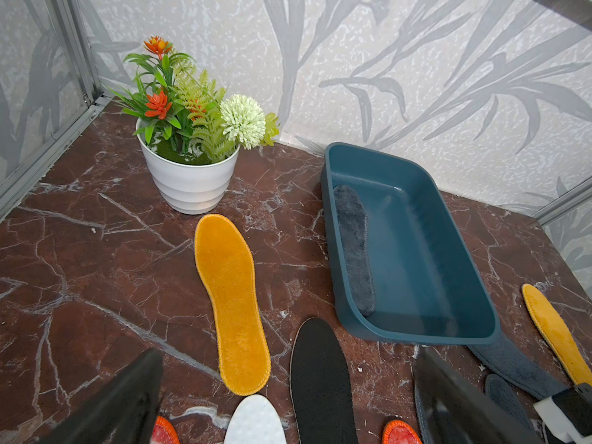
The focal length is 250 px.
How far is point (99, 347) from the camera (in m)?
0.27
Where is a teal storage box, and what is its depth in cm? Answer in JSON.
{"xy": [435, 305], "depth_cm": 42.8}
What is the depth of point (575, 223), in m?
0.67
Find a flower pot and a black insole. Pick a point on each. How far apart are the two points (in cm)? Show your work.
Flower pot: at (192, 186), depth ≈ 32.7 cm
Black insole: at (321, 391), depth ≈ 30.2 cm
Gap across the image ≈ 28.7 cm
Depth gap = 32.7 − 30.2 = 2.5 cm
Straight-line distance = √(gap across the image² + depth gap²) = √(28.7² + 2.5²) = 28.8 cm
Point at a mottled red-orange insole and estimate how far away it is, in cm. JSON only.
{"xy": [397, 432], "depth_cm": 30.1}
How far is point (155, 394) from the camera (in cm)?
9.0
